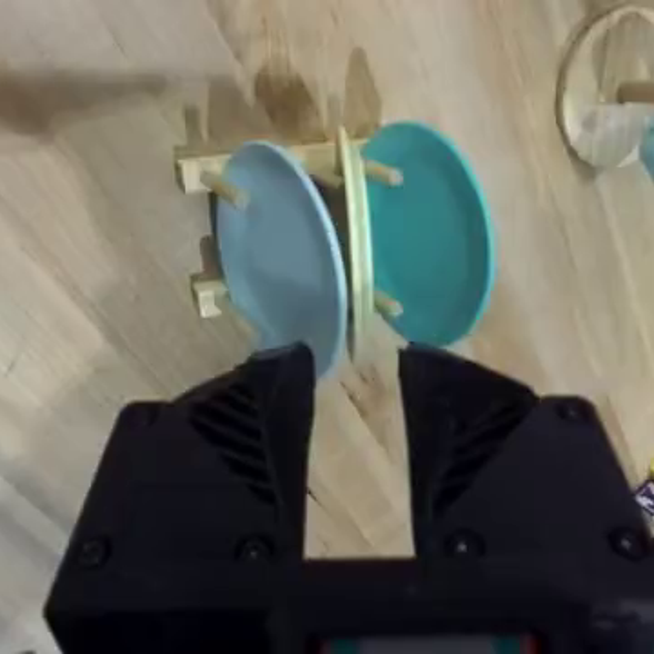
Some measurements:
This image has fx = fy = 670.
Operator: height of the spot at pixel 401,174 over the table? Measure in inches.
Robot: 2.5 in
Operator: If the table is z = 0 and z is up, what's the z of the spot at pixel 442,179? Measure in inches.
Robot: 3.4 in
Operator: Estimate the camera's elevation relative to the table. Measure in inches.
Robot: 13.7 in
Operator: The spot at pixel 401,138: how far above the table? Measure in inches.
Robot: 2.3 in
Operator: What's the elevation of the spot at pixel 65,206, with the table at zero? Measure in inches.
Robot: 0.0 in
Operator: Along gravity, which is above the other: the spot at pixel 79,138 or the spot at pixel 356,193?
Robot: the spot at pixel 356,193
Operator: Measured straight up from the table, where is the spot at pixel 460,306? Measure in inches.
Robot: 4.0 in
